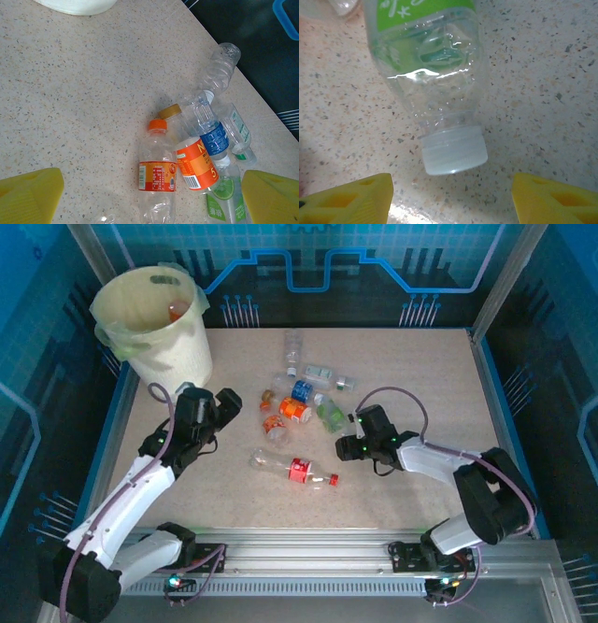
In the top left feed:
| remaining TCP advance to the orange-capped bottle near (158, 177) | 4.7 in |
